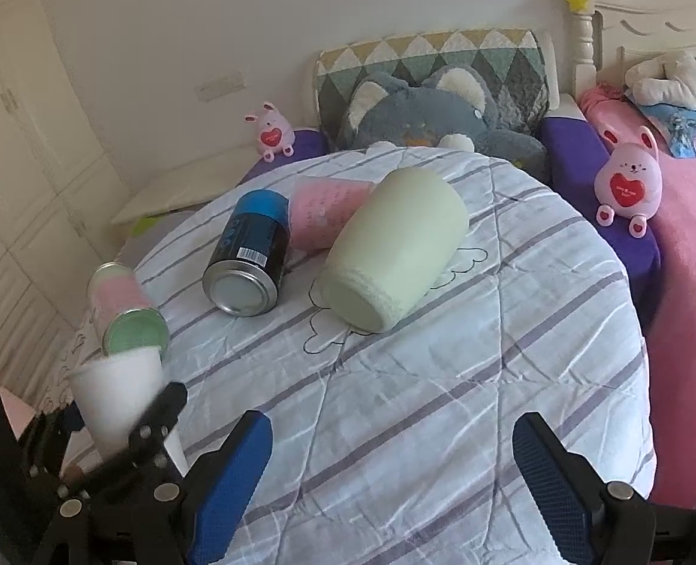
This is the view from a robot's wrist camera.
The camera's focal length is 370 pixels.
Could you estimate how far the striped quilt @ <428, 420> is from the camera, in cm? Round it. 19cm
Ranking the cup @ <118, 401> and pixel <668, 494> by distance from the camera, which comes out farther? pixel <668, 494>
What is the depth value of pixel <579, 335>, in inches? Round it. 8in
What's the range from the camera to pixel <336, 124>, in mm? 1030mm
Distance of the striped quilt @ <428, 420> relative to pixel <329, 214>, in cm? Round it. 18cm
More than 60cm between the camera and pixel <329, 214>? no
